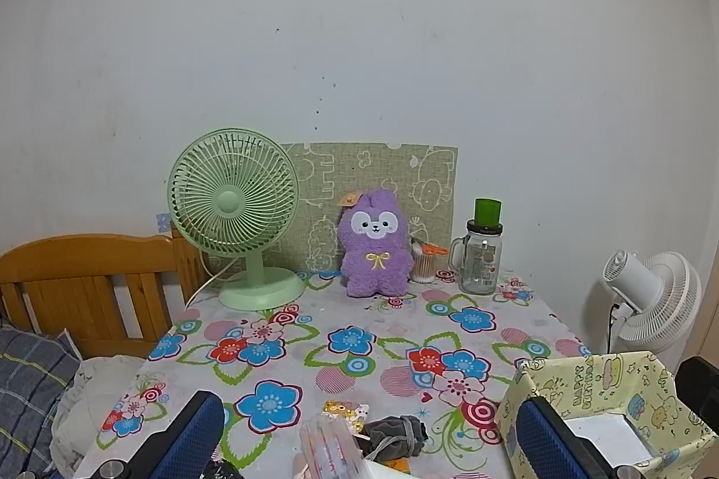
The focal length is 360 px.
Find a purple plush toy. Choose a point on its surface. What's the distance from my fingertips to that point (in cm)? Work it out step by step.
Where the fingertips would meet: at (368, 385), depth ≈ 13.1 cm
Purple plush toy: at (373, 228), depth ≈ 69.1 cm
Ahead = object depth − fingertip depth = 69.1 − 13.1 = 56.0 cm
Right of the fingertips ≈ 0.8 cm
Down from the fingertips ≈ -15.9 cm
Straight-line distance = √(ahead² + right² + down²) = √(56.0² + 0.8² + (-15.9)²) = 58.2 cm
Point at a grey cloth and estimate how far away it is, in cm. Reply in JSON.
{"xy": [395, 438], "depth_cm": 32.7}
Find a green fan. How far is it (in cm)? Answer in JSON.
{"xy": [234, 181], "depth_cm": 50.2}
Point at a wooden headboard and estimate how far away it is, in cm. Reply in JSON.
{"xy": [66, 272], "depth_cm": 72.2}
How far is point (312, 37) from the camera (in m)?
0.601
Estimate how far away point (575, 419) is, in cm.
35.9
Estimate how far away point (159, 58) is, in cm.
57.5
